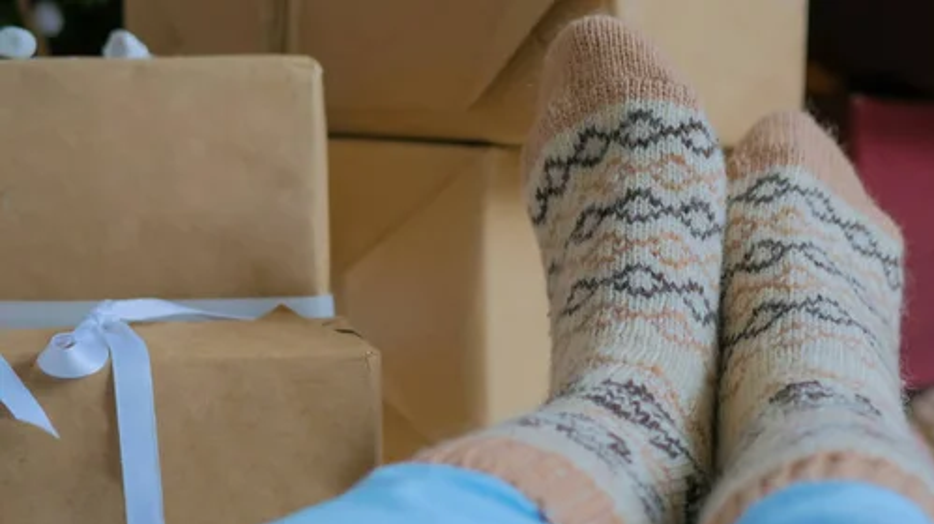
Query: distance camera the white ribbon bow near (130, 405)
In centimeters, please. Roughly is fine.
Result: 92
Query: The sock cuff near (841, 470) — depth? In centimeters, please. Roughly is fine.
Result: 74
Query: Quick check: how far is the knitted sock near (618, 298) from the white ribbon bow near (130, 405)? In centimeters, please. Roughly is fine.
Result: 26
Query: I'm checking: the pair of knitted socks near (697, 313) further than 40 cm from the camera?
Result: yes
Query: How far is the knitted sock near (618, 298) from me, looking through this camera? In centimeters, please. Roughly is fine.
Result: 99
